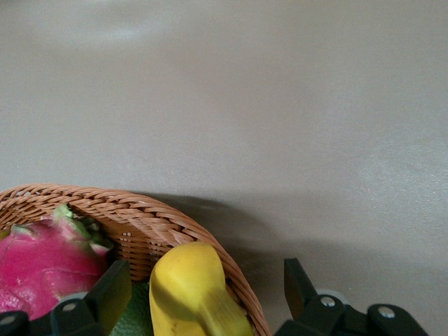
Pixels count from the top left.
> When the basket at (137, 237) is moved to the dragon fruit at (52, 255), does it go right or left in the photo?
left
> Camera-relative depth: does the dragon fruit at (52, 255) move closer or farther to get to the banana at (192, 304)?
closer
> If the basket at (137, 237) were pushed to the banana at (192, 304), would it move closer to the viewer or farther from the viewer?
closer
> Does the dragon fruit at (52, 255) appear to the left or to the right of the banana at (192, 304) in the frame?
left
